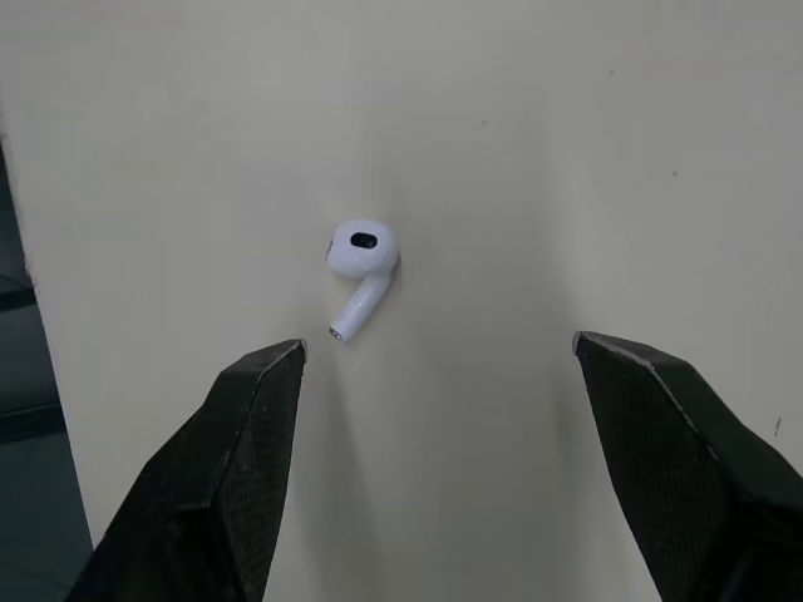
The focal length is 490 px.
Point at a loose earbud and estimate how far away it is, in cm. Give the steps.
Location: (359, 257)
Edges: (336, 336), (374, 222)
Span in pixels = √((374 - 336)² + (336 - 222)²) = 120 px
True span ≈ 3.0 cm
Depth = focal length · true span / span in pixels = 490 · 3.0 / 120 = 12.2 cm
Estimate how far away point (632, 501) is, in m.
0.08
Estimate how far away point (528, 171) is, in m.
0.13
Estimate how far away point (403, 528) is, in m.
0.13
